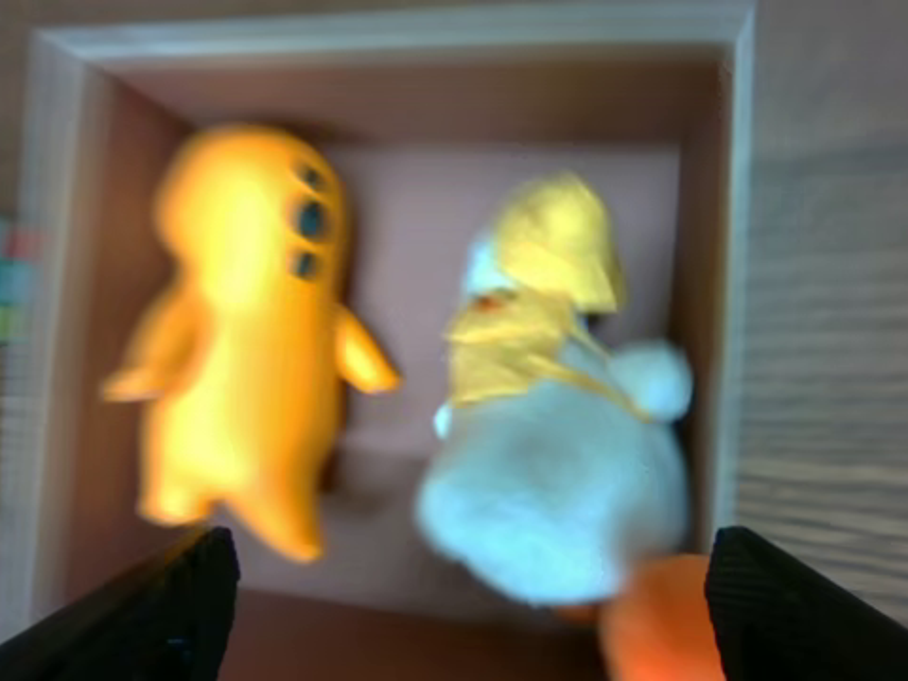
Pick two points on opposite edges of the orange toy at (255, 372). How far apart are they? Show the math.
Physical span ≈ 12.2 cm
Edge pixels: (220, 500), (316, 152)
Span in pixels = sqrt((316 - 220)^2 + (500 - 152)^2) = 361 px
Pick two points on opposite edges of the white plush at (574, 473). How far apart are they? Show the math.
Physical span ≈ 7.2 cm
Edge pixels: (428, 473), (683, 473)
Span in pixels = 683 - 428 = 255 px
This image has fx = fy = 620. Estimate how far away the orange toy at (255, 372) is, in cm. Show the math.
Depth = focal length * physical span / span in pixels = 620 * 12.2 / 361 = 21.0 cm
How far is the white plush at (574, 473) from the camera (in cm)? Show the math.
Depth = focal length * physical span / span in pixels = 620 * 7.2 / 255 = 17.5 cm
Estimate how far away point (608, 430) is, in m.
0.17
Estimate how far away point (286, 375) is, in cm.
20.5
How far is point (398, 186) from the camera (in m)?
0.25
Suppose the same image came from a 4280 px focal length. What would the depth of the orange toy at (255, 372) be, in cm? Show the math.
Depth = focal length * physical span / span in pixels = 4280 * 12.2 / 361 = 144.6 cm
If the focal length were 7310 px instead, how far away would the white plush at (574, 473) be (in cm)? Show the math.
Depth = focal length * physical span / span in pixels = 7310 * 7.2 / 255 = 206.4 cm
